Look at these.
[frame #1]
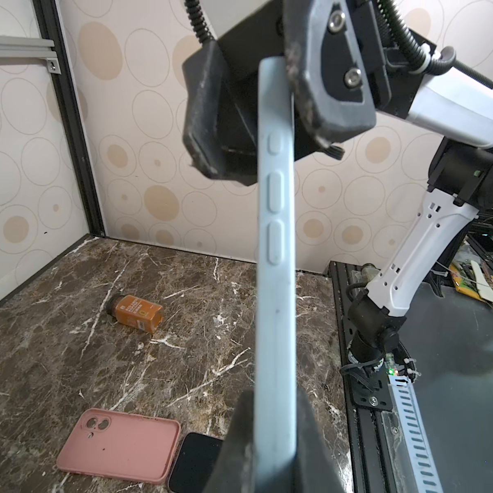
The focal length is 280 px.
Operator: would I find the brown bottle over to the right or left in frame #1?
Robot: left
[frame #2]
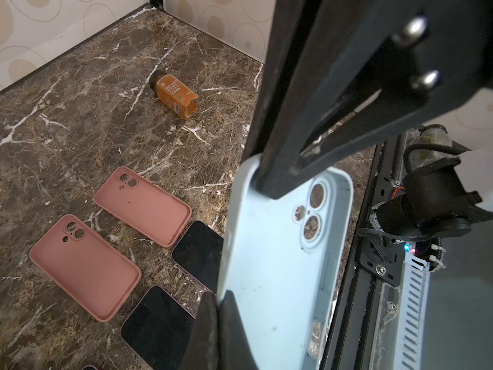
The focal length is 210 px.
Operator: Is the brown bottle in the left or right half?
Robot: left
